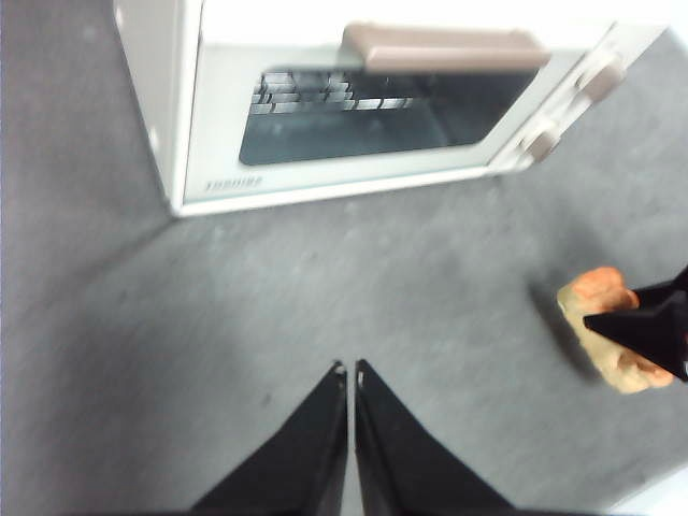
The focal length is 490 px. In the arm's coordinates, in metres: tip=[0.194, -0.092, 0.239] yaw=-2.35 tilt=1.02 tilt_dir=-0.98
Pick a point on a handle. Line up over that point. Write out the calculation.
Handle: pixel (388, 48)
Where the gripper would land: (243, 502)
Error right in the image ≈ 0.023 m
Error up in the image ≈ 0.173 m
Image right, in the arm's axes = (cos(yaw), sin(yaw)) = (cos(-2.35), sin(-2.35)) = (-0.703, -0.711)
Image up, in the arm's axes = (-sin(yaw), cos(yaw)) = (0.711, -0.703)
Move = error right × image right + error up × image up = 0.023 × (-0.703, -0.711) + 0.173 × (0.711, -0.703) = (0.107, -0.138) m
Target = tip + move = (0.194, -0.092) + (0.107, -0.138) = (0.301, -0.230) m
Distance to move = √(0.107² + (-0.138)²) = 0.175 m
Already lined up (within 0.02 m)? 0.175 ≥ 0.02, so no
